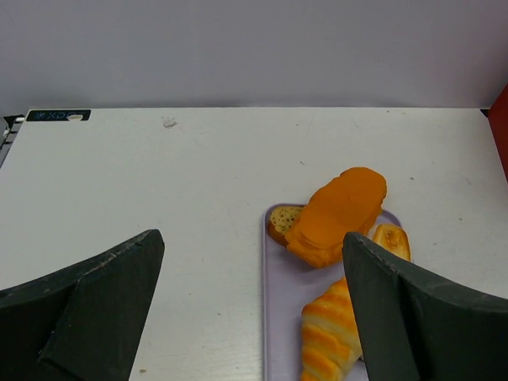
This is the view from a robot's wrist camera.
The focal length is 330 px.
Prompt: Would the tray located at (x=292, y=283) remain out ahead of the end effector after it moves 22 centimetres forward? Reply YES or NO.
Response: NO

Prompt: Say whether the tray located at (x=292, y=283) is left of the gripper. Reply YES or NO.
Response: NO

